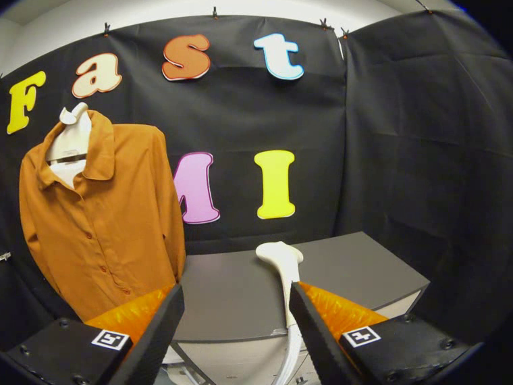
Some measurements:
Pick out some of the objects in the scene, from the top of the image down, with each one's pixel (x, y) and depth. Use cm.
blue letter: [275, 46]; 74.3 cm
orange letter: [185, 55]; 70.4 cm
yellow letter: [99, 73]; 64.6 cm
white clothes hanger: [71, 144]; 37.9 cm
yellow letter: [274, 165]; 90.3 cm
purple letter: [192, 184]; 87.1 cm
brown shirt: [107, 241]; 41.5 cm

